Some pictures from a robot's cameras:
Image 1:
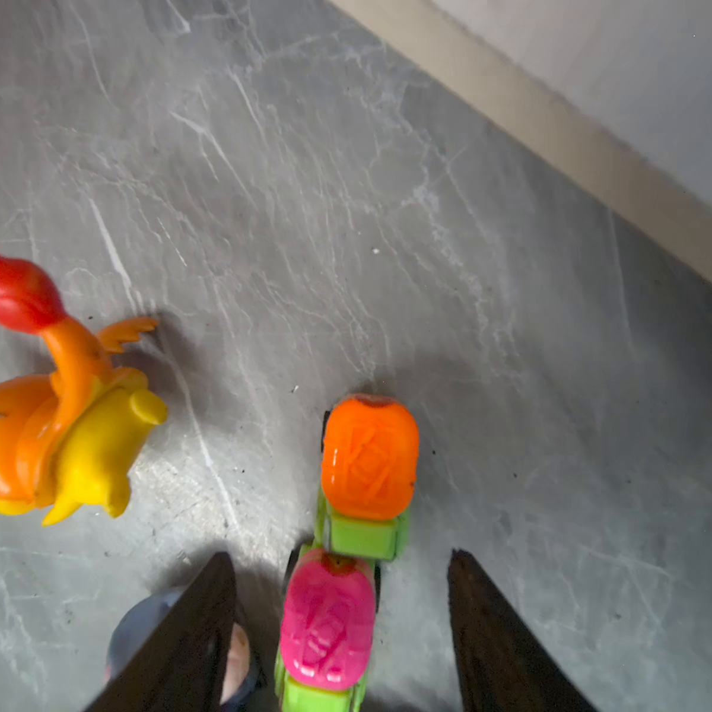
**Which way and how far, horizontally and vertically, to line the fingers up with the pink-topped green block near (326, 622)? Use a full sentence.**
For the TCP to aim directly at the pink-topped green block near (326, 622), the required in-plane correction is 0.3 cm left and 2.2 cm down.

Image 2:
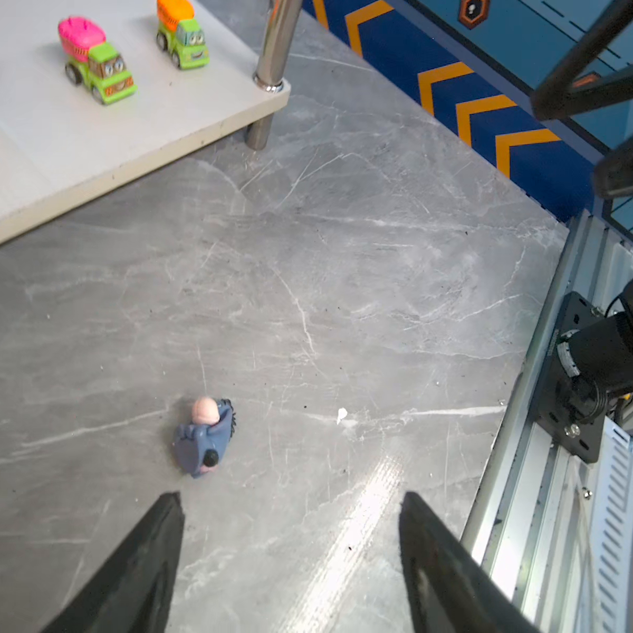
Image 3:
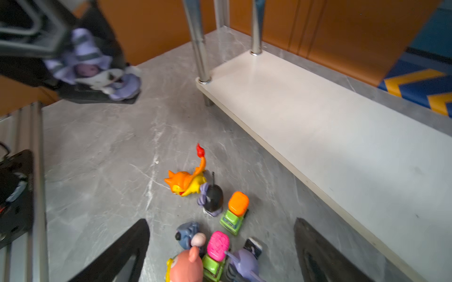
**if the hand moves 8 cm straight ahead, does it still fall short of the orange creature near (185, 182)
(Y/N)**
Y.

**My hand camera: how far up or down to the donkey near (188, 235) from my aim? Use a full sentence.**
Looking through the wrist camera, the vertical separation between the gripper's forward line and the donkey near (188, 235) is 11.9 cm down.

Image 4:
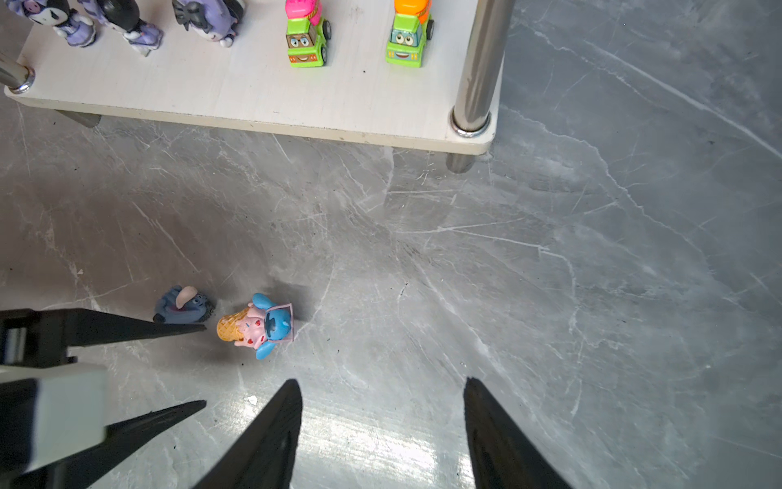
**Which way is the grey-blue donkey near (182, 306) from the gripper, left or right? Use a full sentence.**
With the gripper as reference, the grey-blue donkey near (182, 306) sits to the left.

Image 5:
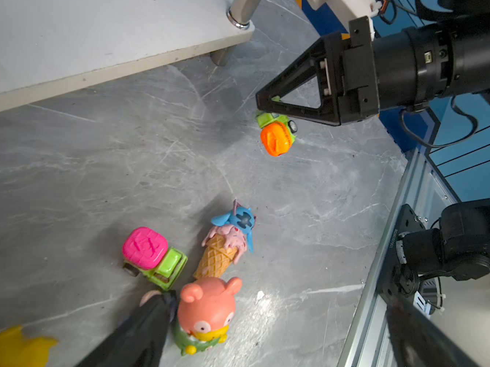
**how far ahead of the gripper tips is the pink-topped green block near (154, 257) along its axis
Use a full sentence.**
Depth-wise, along the approach, the pink-topped green block near (154, 257) lies in front of the fingers by 7.9 cm.

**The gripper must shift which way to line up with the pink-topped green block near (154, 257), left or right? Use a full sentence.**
To center on the pink-topped green block near (154, 257), the arm must translate left.

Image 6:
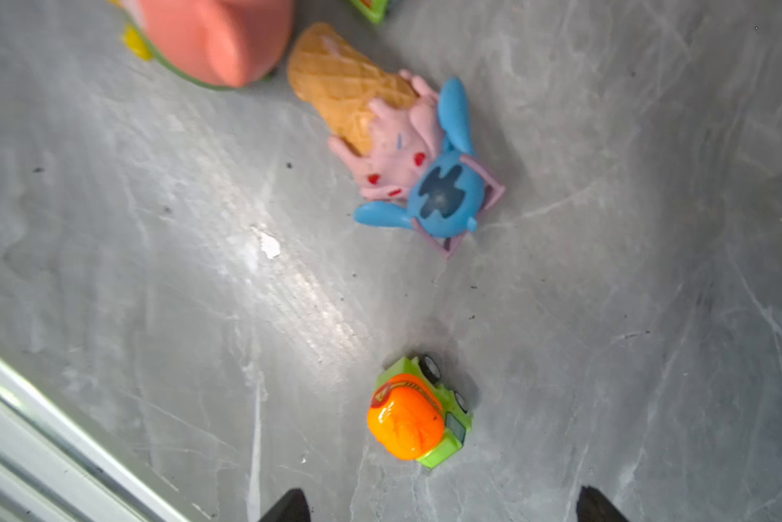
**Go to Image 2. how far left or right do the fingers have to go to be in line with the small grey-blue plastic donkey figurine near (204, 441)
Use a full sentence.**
The TCP must translate sideways to align with the small grey-blue plastic donkey figurine near (204, 441), by 5.0 cm left.

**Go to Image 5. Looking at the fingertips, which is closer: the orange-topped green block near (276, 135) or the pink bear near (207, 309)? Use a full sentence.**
The hand is nearer to either the orange-topped green block near (276, 135) or the pink bear near (207, 309), and that one is the pink bear.

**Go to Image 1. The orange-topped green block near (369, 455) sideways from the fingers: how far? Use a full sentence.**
The lateral shift required before the jaws line up with the orange-topped green block near (369, 455) is 0.9 cm right.

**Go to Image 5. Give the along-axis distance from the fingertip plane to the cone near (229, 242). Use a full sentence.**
The along-axis distance from the fingertips to the cone near (229, 242) works out to 10.9 cm.

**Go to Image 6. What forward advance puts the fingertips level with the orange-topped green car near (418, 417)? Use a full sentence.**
The approach depth from the fingertips to the orange-topped green car near (418, 417) is about 4.4 cm.

